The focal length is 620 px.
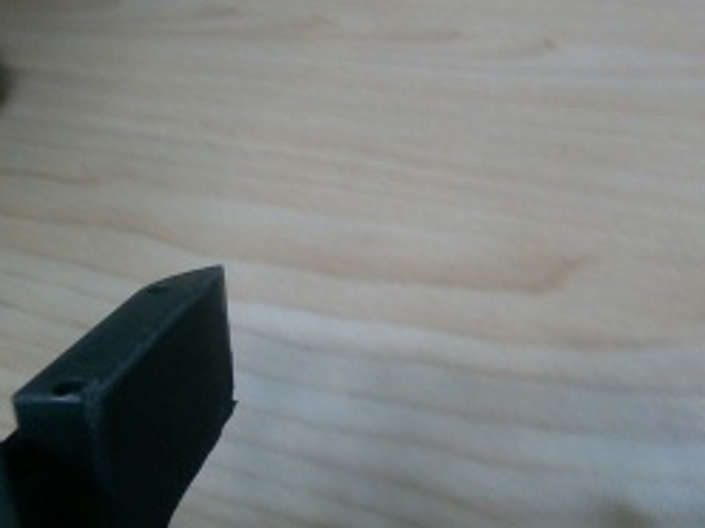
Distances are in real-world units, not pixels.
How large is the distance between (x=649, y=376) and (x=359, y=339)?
0.063 meters

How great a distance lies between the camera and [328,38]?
0.724 ft

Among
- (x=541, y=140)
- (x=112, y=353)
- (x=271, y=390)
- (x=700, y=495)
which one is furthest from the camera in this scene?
(x=541, y=140)

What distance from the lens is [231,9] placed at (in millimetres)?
239

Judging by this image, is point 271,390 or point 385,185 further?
point 385,185

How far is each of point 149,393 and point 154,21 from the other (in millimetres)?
200

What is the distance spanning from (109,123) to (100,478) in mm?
156

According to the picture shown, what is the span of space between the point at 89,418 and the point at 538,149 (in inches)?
5.71

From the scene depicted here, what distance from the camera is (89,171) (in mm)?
184

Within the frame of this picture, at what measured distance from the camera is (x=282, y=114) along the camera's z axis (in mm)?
194

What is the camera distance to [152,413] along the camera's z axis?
7.4 cm

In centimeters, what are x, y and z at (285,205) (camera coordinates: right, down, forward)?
(-1.7, -1.6, 16.9)

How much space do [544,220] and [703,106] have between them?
0.073m

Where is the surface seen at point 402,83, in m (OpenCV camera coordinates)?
(0.016, -0.058, 0.200)

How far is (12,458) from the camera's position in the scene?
66mm

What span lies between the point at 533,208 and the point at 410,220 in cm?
3.2

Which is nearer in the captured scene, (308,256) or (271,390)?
(271,390)

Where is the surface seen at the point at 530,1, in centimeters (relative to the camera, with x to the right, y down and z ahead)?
(6.7, -9.8, 22.7)

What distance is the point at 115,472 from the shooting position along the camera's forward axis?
0.067m

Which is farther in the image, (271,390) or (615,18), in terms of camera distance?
(615,18)

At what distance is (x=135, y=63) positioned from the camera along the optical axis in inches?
8.65

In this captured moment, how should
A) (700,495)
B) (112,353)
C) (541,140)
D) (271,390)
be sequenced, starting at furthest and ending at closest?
(541,140), (271,390), (700,495), (112,353)

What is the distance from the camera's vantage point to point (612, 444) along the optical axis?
0.385ft
